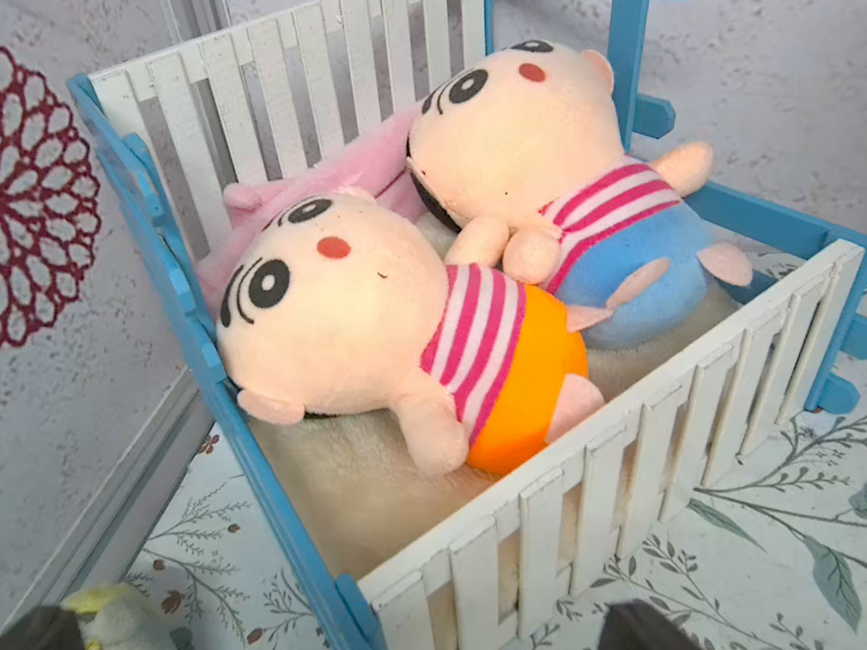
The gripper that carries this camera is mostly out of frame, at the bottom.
> The crib is on the left or the right of the end effector? Use a full sentence.
To center on the crib, the arm must translate left.
> What depth does the camera see the crib at? Give it in cm. No need to be exact. Use a full sentence.
The crib sits 34 cm from the camera.
> How much should the hand move up or down, in its own frame, to line up with the crib? Give it in cm. No need to be exact. Use a full sentence.
Measured in the wrist cam image, the crib's vertical distance from the end effector's aim line is 3 cm up.
